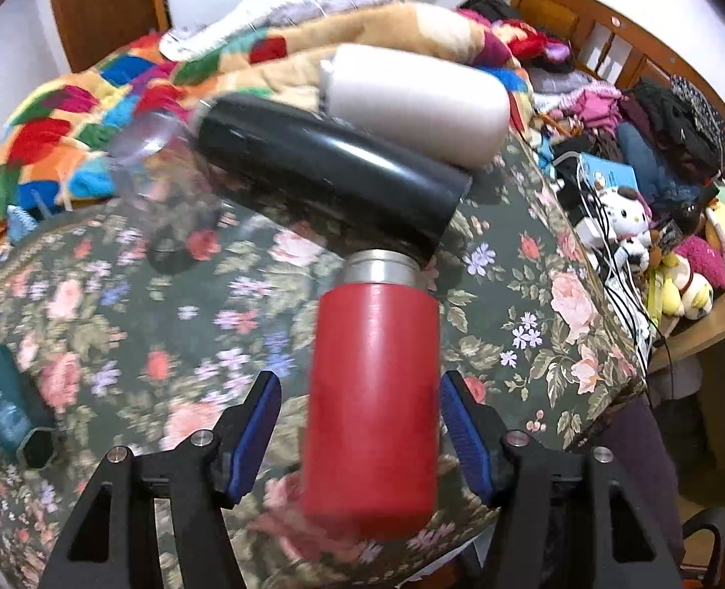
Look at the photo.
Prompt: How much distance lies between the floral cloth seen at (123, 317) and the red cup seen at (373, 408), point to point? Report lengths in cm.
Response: approx. 18.6 centimetres

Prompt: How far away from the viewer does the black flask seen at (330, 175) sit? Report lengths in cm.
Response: approx. 16.6 centimetres

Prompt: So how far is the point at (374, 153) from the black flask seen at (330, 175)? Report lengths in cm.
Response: approx. 2.8 centimetres

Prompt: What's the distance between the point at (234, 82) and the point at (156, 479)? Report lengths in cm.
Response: approx. 61.7 centimetres

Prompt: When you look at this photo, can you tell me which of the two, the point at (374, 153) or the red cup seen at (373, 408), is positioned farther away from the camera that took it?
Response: the point at (374, 153)

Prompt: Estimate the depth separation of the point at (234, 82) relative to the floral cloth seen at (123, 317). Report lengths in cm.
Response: approx. 27.2 centimetres

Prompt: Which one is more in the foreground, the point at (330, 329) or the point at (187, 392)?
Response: the point at (330, 329)

